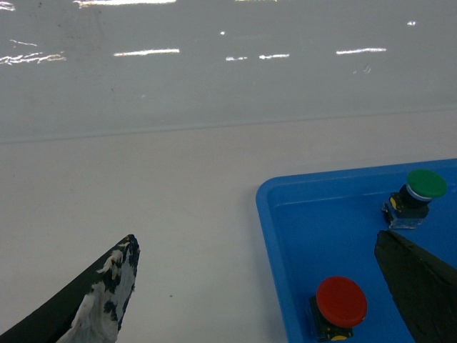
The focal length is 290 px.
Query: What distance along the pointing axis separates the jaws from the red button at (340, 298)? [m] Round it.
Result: 0.07 meters
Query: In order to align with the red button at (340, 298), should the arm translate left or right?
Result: right
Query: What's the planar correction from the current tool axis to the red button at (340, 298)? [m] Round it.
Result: right by 0.07 meters, down by 0.12 meters
